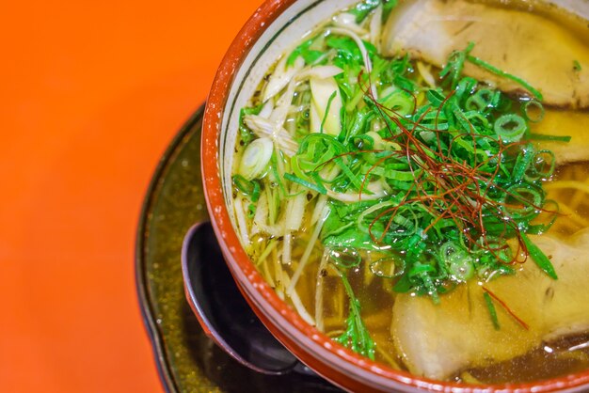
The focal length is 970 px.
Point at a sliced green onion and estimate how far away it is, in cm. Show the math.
Position in the image: (503, 74)
Opposite edges: (467, 55), (543, 97)
Apparent size = √((543 - 467)² + (97 - 55)²) = 87 px
Real size ≈ 3.4 cm
Distance = focal length × real size / apparent size = 970 × 3.4 / 87 = 37.9 cm
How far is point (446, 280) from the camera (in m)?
0.347
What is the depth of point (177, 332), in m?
0.391
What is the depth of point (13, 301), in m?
0.424
